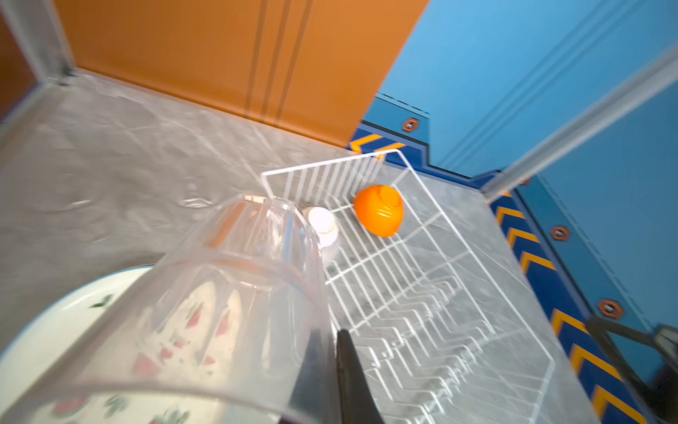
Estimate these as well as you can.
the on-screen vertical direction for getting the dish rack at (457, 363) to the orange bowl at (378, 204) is up
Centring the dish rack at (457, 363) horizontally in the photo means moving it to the left.
